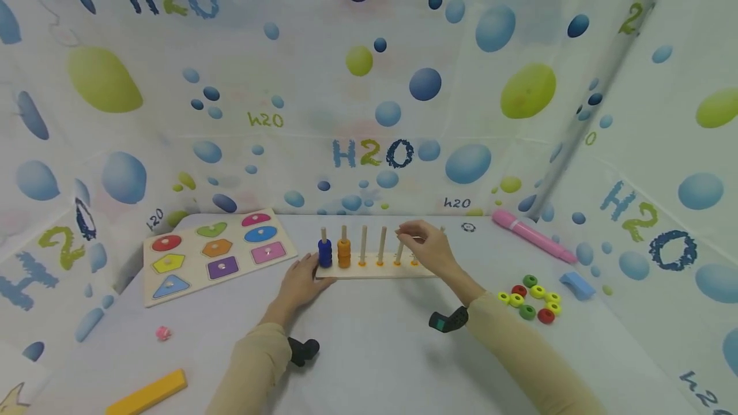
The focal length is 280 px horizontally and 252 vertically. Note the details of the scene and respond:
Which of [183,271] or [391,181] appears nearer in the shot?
[183,271]

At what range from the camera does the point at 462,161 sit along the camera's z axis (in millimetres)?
714

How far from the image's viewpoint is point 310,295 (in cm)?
54.1

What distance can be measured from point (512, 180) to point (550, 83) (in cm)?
27.1

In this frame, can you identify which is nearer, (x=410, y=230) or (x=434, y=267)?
(x=434, y=267)

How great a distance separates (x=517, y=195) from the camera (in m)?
0.798

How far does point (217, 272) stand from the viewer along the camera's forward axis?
0.590 m

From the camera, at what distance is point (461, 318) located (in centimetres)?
41.8

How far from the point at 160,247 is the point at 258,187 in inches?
10.24

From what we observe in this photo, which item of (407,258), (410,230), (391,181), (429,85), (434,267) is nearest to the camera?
(434,267)

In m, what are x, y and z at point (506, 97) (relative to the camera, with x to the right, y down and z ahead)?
(0.289, -0.269, 0.615)

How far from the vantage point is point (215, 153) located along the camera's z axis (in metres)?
0.636

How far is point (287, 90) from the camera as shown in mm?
569

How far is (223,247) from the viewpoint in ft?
2.134

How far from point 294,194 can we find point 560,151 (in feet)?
2.382

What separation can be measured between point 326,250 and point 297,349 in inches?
8.26

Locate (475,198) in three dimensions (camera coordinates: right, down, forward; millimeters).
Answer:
(286, -27, 801)

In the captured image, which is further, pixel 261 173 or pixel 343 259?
pixel 261 173

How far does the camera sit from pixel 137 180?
2.057ft

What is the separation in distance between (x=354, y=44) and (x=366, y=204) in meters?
0.432

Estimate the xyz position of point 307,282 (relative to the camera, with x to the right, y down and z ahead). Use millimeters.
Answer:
(-138, 166, 545)

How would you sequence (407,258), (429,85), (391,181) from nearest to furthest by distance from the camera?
(429,85) → (407,258) → (391,181)

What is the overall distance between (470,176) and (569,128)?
0.862 ft
